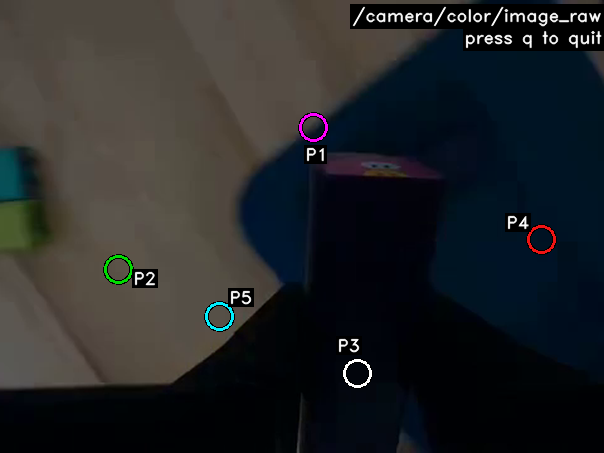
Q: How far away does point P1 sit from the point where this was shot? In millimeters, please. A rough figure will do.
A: ~196 mm
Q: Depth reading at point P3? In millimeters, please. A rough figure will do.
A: ~90 mm
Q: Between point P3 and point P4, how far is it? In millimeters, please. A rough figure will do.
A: ~158 mm
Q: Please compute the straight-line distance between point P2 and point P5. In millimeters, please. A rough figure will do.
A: ~57 mm
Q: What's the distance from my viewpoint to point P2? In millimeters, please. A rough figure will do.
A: ~212 mm
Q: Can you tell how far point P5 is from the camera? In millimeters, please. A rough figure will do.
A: ~214 mm
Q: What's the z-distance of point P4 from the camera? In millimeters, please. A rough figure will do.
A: ~201 mm
